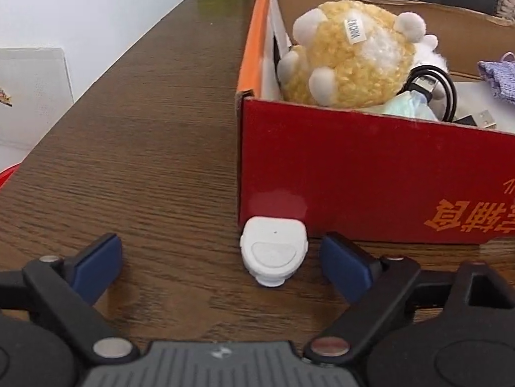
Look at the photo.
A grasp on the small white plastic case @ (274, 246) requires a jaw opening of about 2.8 centimetres.
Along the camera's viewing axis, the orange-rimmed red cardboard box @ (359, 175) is 13.7 centimetres out.
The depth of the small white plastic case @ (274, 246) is 15.1 centimetres.
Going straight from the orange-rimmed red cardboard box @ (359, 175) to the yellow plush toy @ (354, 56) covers 5.5 centimetres.
